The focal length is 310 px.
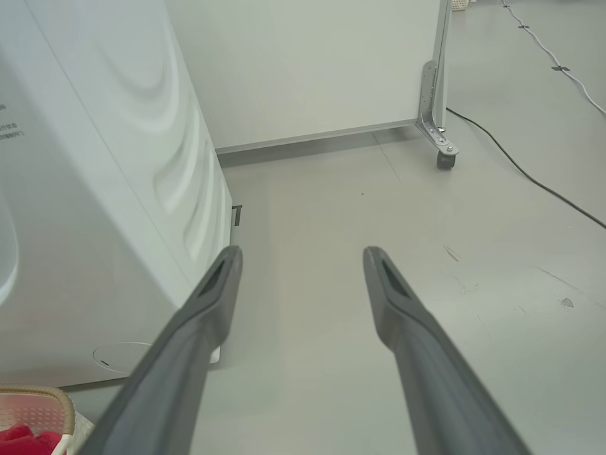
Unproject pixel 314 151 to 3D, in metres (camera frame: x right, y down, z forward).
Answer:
(0.029, -0.247, 1.028)

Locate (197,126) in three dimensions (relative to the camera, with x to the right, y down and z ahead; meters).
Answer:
(-0.218, -0.206, 0.637)

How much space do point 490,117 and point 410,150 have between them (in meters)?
0.341

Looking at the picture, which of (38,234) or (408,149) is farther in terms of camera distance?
(408,149)

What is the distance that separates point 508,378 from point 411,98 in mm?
737

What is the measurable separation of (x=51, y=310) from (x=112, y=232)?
161mm

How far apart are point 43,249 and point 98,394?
1.125 feet

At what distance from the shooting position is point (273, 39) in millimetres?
760

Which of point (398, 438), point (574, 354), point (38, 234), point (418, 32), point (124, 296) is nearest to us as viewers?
point (38, 234)

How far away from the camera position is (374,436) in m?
0.418

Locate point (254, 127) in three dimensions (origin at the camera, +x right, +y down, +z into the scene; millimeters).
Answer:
(-142, -282, 890)

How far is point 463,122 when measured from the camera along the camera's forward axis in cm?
106.5

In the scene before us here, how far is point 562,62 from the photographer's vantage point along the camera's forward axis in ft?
4.569

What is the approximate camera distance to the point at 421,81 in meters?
0.880

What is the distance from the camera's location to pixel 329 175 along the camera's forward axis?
916 mm

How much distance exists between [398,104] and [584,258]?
0.578m

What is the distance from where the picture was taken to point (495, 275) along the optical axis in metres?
0.603

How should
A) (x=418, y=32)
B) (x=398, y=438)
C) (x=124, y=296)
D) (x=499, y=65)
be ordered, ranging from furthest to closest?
(x=499, y=65), (x=418, y=32), (x=398, y=438), (x=124, y=296)

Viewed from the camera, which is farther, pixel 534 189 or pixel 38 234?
pixel 534 189

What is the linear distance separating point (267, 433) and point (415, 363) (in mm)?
461

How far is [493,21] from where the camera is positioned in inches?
77.36

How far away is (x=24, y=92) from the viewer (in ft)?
0.660

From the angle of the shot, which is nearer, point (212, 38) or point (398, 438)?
point (398, 438)
